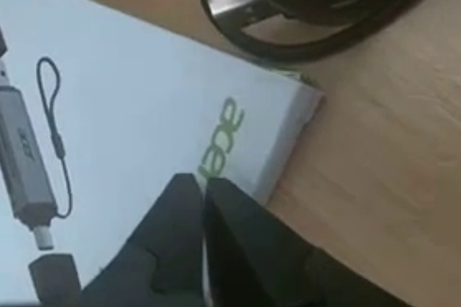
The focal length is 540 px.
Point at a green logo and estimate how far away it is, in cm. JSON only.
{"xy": [230, 121], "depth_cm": 11.3}
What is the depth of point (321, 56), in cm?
11.4
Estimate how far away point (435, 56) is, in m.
0.106
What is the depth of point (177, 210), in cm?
8.6
